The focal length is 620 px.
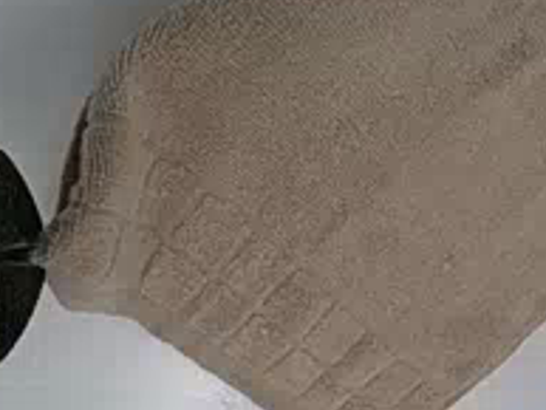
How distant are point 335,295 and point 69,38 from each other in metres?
0.171

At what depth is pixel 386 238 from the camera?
30.1 cm

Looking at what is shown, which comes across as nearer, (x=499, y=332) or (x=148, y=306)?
(x=148, y=306)

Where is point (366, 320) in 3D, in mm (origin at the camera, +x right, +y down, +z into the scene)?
(48, 61, 319)

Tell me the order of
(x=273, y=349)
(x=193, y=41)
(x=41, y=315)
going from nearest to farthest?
1. (x=193, y=41)
2. (x=41, y=315)
3. (x=273, y=349)

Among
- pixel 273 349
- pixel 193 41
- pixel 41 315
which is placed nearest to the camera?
pixel 193 41

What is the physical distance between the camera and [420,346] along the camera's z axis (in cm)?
33.3

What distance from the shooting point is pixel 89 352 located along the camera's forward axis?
0.280m

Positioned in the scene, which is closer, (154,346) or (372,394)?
(154,346)

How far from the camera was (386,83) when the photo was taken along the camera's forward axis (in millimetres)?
260

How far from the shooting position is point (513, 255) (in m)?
0.323

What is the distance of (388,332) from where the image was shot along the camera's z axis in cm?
32.4

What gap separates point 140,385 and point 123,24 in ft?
0.560

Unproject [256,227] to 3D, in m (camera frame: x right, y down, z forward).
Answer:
(-0.008, 0.011, 0.279)

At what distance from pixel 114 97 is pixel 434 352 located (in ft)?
0.723

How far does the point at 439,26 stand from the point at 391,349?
167 mm

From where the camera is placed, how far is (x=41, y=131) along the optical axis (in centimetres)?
23.4

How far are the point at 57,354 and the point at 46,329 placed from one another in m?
0.016

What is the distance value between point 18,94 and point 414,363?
0.242 metres

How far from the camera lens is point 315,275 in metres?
0.300

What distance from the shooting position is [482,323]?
0.339 meters

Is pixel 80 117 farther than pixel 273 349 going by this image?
No

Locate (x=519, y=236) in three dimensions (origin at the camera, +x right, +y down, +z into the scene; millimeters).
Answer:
(125, 17, 318)
